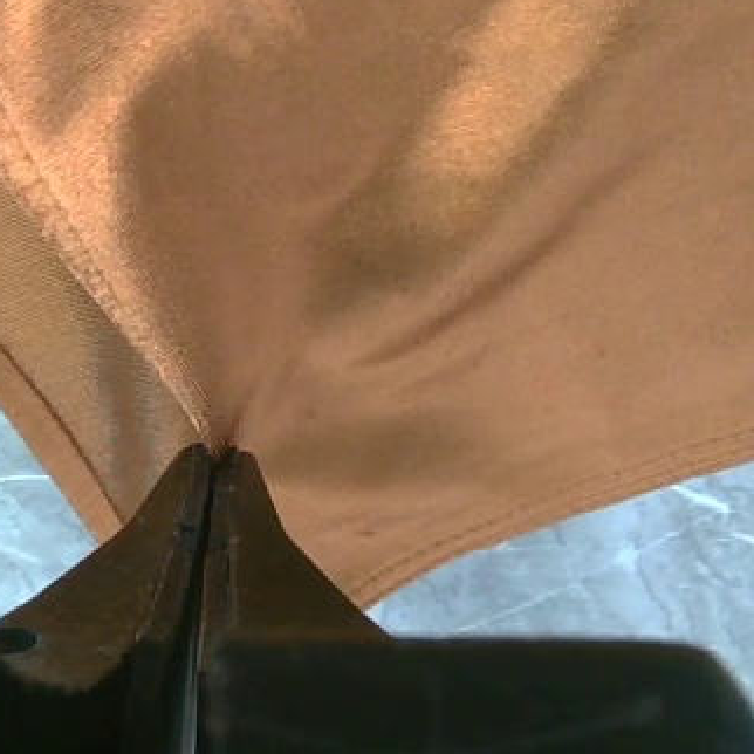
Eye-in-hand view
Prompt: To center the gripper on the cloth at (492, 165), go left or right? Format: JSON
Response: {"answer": "right"}

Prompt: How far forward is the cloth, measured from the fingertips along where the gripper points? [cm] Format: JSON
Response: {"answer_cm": 2.9}

